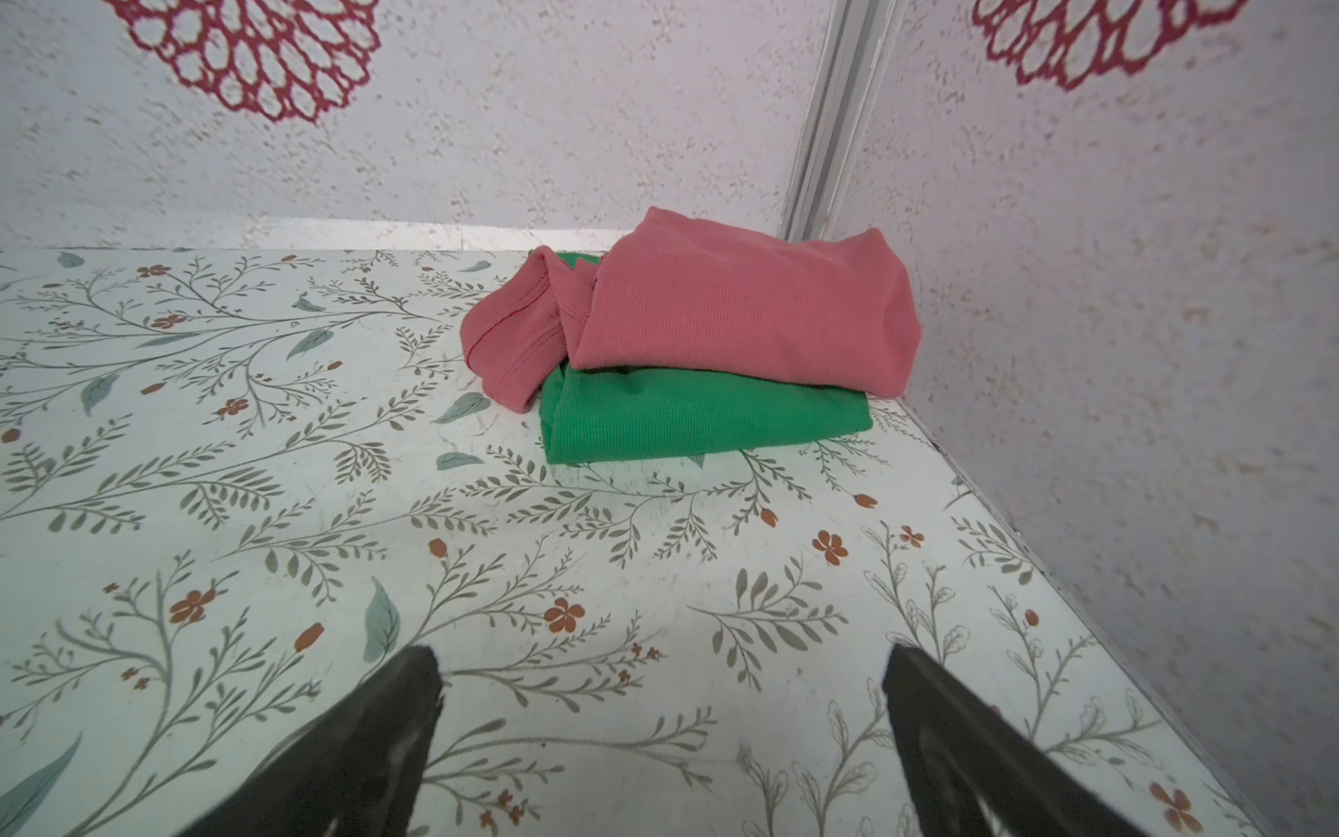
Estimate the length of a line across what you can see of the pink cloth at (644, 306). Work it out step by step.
Real size ~ 25.2 cm
Opposite edges: (468, 314), (911, 296)
Apparent size = sqrt((911 - 468)**2 + (314 - 296)**2) = 443 px
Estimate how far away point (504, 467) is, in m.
0.244
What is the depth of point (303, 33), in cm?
34.1
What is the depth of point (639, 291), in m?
0.236
